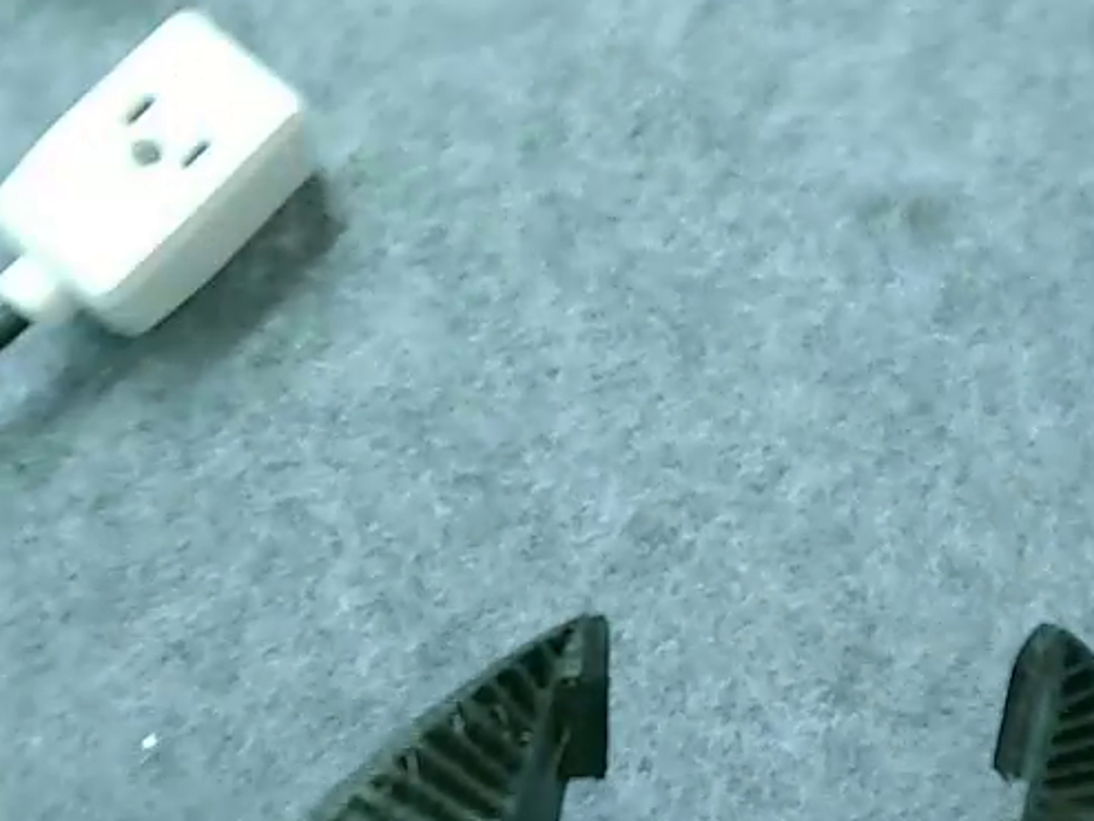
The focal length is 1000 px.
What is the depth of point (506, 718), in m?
0.10
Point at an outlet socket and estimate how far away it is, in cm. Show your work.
Pixel: (142, 173)
Edge pixels: (20, 313), (267, 66)
Size in pixels = sqrt((267 - 20)**2 + (313 - 66)**2) = 349 px
True size ~ 5.6 cm
Depth = focal length * true size / size in pixels = 1000 * 5.6 / 349 = 16.0 cm
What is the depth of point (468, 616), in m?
0.18
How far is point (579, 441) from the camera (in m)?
0.19
